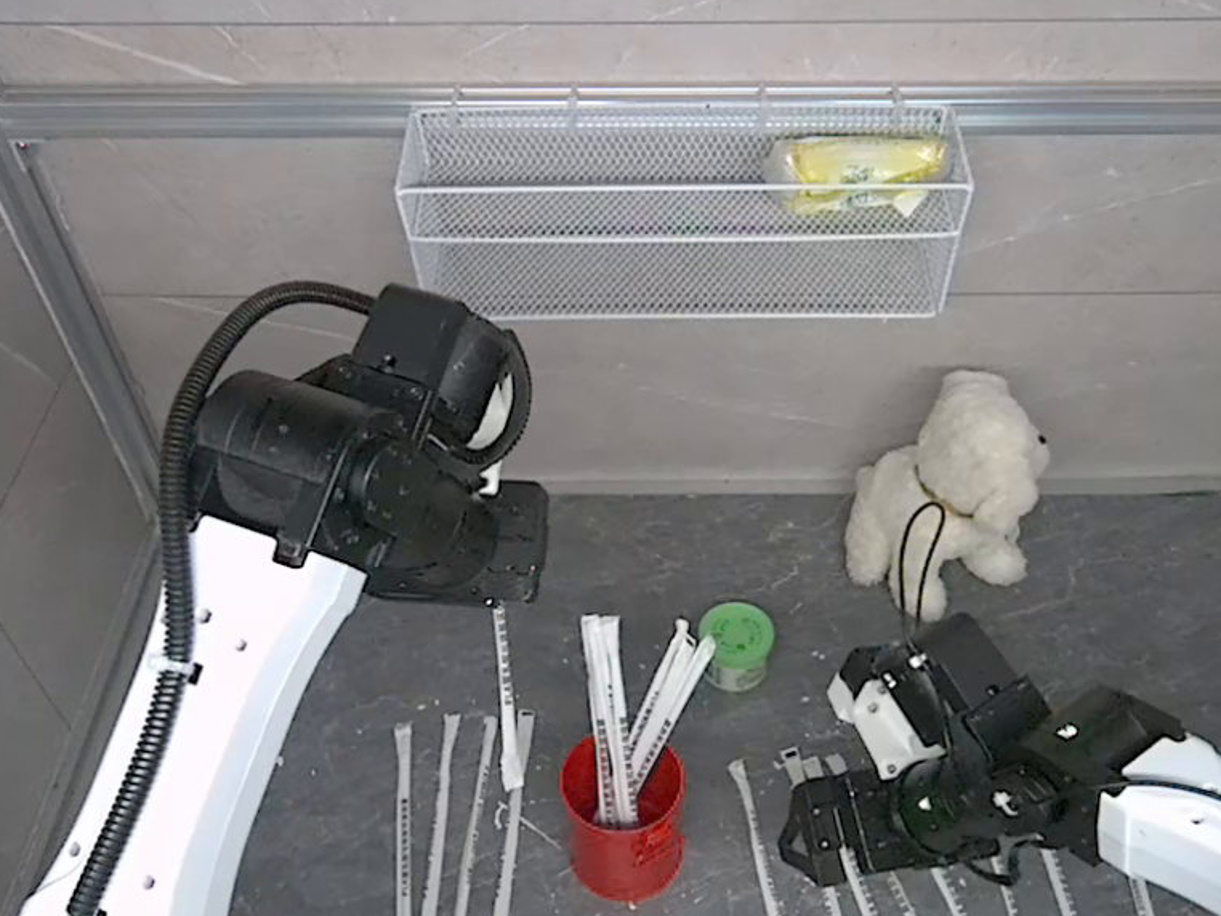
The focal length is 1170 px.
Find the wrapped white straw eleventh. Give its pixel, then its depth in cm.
(446, 772), 100.8 cm
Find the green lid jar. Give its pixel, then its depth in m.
(744, 633), 1.051 m
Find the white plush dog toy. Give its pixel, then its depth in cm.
(975, 462), 99.3 cm
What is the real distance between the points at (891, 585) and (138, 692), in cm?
80.2
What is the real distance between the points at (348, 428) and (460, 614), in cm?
69.2
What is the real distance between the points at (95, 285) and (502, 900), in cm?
68.0
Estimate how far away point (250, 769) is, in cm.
45.9
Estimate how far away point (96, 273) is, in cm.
108.2
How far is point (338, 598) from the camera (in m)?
0.465
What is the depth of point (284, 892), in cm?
95.4
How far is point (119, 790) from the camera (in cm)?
42.7
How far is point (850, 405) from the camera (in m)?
1.189
